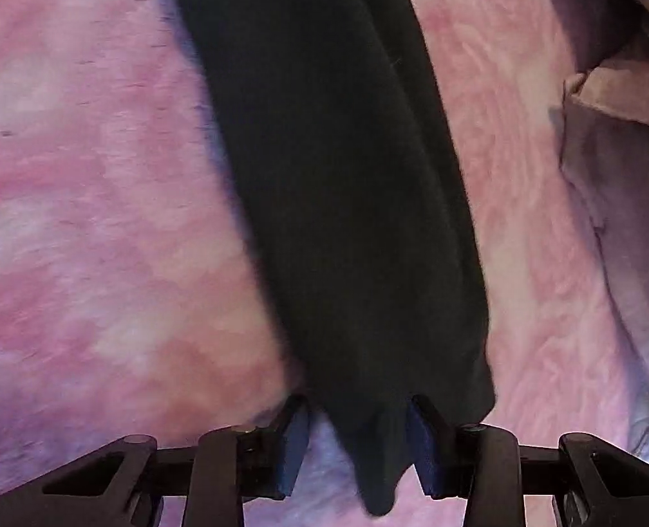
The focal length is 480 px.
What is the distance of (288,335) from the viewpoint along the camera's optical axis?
0.484 feet

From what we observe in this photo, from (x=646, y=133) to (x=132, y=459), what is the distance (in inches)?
15.26

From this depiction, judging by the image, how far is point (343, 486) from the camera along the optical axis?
0.148 meters

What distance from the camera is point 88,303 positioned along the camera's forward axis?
0.105m

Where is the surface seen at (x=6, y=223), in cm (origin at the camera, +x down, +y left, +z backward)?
(-1.0, 7.1, -9.0)

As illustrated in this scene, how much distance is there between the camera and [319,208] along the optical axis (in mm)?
134

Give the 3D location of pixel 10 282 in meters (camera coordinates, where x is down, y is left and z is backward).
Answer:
(0.003, 0.070, -0.091)

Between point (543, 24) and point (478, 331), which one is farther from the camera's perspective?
point (543, 24)

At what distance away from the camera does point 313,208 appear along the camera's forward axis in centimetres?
13.3

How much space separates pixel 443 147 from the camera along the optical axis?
0.198m

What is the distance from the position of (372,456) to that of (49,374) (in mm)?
100

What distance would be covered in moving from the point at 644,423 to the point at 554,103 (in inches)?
14.90

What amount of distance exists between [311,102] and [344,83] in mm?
13

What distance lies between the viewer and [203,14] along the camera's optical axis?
0.118 meters

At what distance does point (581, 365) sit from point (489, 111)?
234 millimetres

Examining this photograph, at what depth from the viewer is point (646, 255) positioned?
14.12 inches

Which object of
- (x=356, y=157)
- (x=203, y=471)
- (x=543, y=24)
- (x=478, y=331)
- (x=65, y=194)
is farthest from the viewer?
(x=543, y=24)

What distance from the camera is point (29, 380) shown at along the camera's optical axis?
0.306 ft

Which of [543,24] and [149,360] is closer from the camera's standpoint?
[149,360]

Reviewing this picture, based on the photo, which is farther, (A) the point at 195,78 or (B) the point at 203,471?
(A) the point at 195,78

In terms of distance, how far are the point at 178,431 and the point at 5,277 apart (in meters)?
0.061

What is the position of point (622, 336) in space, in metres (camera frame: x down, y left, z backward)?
(0.074, -0.315, -0.438)

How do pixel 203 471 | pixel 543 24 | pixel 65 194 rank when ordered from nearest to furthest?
1. pixel 203 471
2. pixel 65 194
3. pixel 543 24
